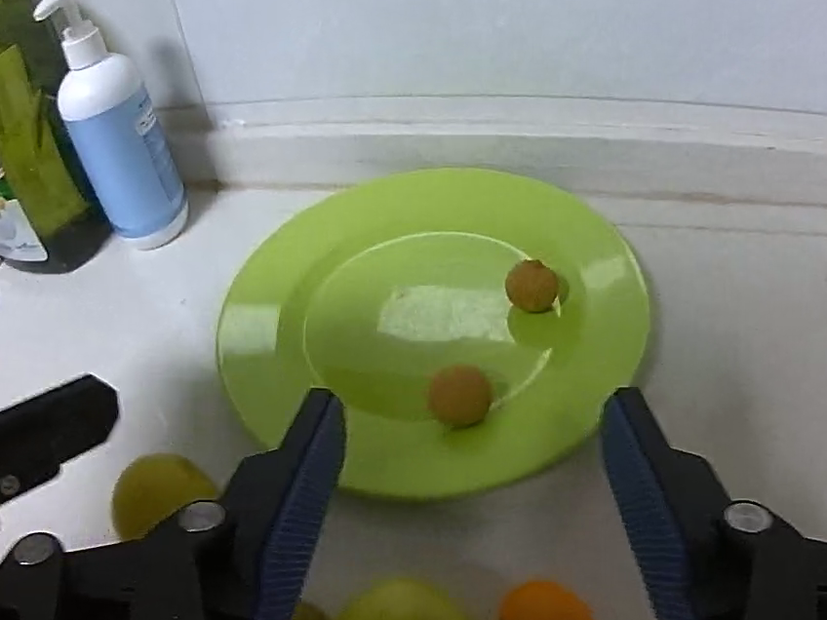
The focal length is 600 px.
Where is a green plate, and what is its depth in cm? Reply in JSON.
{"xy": [379, 288], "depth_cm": 32.6}
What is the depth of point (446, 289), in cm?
32.1
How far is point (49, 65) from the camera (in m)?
0.31
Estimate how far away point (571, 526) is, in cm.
22.0
